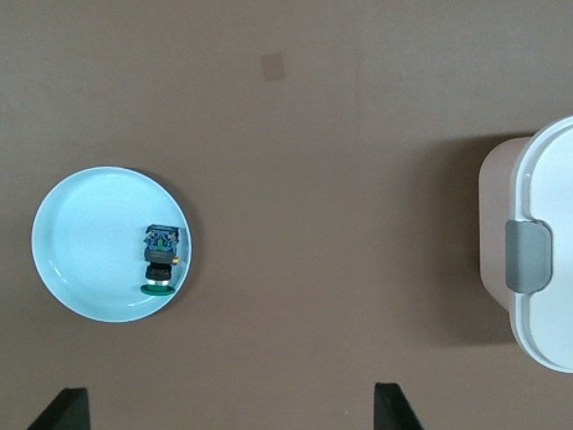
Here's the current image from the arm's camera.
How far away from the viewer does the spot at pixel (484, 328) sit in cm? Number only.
59.9
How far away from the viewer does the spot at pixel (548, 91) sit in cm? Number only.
55.6
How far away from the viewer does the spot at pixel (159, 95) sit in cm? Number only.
53.9
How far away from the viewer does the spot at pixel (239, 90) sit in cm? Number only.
54.2
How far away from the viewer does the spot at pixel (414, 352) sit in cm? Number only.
60.1
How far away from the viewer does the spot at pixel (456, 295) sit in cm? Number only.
59.1
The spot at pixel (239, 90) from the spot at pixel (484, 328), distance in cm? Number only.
41.1
